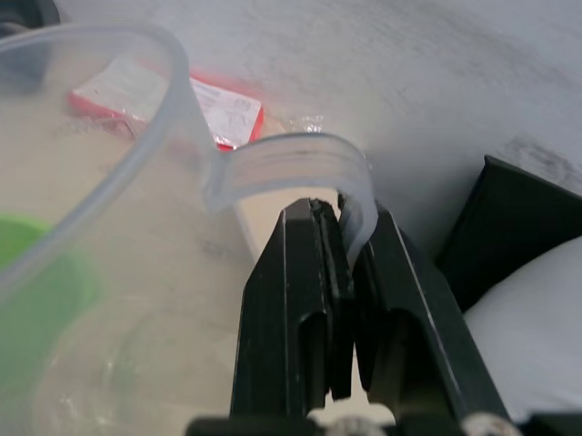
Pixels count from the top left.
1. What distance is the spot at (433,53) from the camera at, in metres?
about 0.539 metres
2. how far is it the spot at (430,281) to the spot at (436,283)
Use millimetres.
about 1 millimetre
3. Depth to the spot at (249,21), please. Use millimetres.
about 500 millimetres
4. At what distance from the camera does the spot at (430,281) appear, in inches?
about 2.4 inches
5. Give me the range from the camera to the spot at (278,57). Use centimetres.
about 52.3 centimetres
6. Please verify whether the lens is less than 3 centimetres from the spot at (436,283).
no
